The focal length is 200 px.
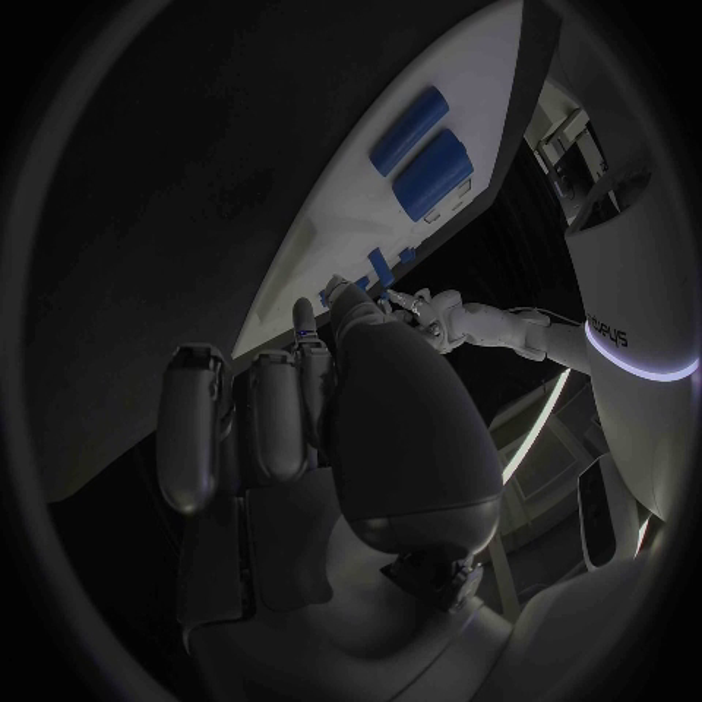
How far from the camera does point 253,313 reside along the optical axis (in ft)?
0.64

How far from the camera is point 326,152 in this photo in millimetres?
87

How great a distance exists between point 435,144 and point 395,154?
4.7 cm

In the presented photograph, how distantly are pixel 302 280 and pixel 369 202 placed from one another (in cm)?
8.0

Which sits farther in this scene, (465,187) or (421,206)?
(465,187)

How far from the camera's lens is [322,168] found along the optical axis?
9.7 centimetres

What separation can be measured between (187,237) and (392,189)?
144mm

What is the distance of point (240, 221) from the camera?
93mm

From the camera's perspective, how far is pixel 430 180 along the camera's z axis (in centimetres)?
11.3

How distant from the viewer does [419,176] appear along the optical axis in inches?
4.56

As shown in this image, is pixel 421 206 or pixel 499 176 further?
pixel 499 176

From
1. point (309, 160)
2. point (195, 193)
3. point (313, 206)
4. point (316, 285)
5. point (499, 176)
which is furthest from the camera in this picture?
point (499, 176)

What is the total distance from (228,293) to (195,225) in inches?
2.94

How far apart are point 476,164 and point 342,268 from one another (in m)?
0.20

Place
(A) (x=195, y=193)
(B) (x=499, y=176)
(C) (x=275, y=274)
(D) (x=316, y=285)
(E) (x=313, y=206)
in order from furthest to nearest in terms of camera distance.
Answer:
(B) (x=499, y=176), (D) (x=316, y=285), (C) (x=275, y=274), (E) (x=313, y=206), (A) (x=195, y=193)

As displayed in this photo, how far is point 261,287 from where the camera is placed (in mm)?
169

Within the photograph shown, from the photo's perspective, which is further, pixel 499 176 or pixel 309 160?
pixel 499 176

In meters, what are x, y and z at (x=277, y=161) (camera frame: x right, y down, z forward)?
(-0.033, -0.073, 0.075)

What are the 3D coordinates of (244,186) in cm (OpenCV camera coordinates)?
(-4.8, -6.4, 7.6)

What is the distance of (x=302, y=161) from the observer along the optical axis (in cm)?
8.4

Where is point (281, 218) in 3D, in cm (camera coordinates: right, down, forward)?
(-4.1, -6.9, 11.4)

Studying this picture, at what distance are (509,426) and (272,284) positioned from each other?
9.336ft

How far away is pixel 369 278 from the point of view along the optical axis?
40.8 centimetres
